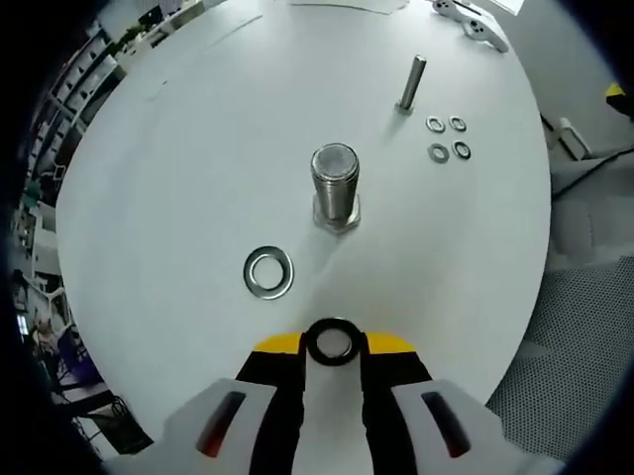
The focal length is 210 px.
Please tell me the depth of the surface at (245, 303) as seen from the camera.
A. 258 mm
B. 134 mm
B
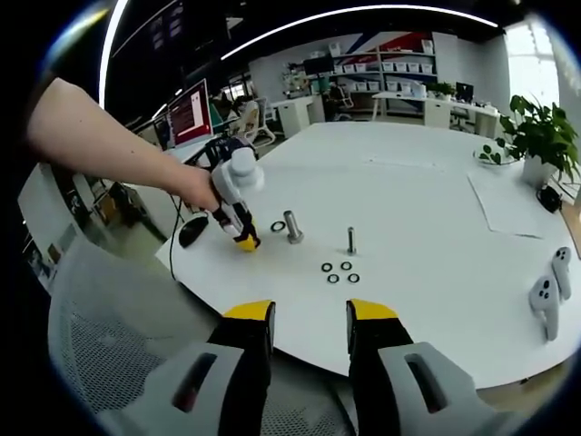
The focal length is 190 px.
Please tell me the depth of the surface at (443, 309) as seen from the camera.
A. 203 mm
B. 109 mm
A
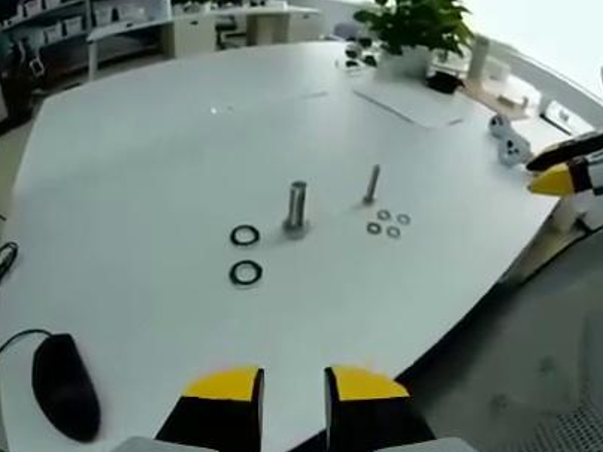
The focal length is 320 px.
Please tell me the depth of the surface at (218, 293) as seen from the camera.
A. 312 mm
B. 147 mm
A
